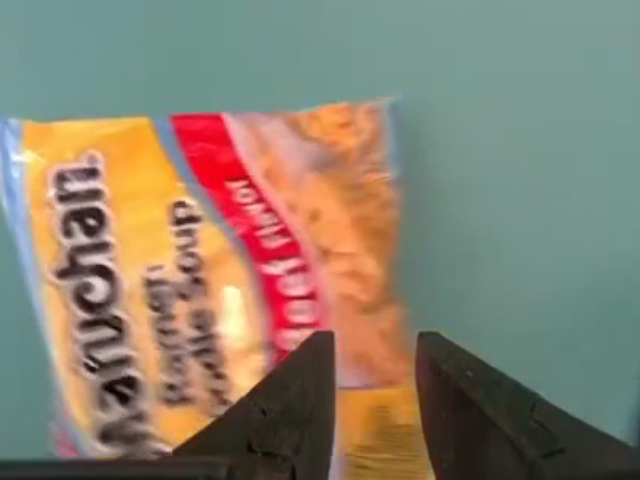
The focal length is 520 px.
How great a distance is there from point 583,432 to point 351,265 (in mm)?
91

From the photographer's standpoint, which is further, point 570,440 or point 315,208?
point 315,208

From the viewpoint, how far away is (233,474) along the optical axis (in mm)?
36

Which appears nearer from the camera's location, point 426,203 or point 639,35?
point 426,203

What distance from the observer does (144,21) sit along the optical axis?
177 millimetres

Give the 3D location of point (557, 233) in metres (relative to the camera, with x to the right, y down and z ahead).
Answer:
(0.099, -0.003, 0.212)

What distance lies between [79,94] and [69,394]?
93 mm

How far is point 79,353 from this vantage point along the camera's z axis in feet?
0.455

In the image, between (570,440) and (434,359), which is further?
(434,359)

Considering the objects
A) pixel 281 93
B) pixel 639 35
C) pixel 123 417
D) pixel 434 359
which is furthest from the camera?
pixel 639 35

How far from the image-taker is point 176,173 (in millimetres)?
144

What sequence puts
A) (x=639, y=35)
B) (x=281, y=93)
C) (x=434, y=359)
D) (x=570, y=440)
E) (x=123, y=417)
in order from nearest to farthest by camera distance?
(x=570, y=440) < (x=434, y=359) < (x=123, y=417) < (x=281, y=93) < (x=639, y=35)

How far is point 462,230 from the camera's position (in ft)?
0.655

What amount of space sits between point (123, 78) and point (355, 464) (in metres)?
0.141

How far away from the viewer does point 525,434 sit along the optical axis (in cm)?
6.2

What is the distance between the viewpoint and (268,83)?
0.611ft

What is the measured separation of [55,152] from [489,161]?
154 mm

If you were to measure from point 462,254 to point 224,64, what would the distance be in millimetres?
111

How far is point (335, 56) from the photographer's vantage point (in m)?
0.195

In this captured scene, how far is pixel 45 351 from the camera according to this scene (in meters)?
0.155

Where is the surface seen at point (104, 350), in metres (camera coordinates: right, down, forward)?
(-0.058, 0.030, 0.140)

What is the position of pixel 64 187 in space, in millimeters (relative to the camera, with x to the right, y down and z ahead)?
(-68, -14, 140)

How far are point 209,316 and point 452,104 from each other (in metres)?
0.128
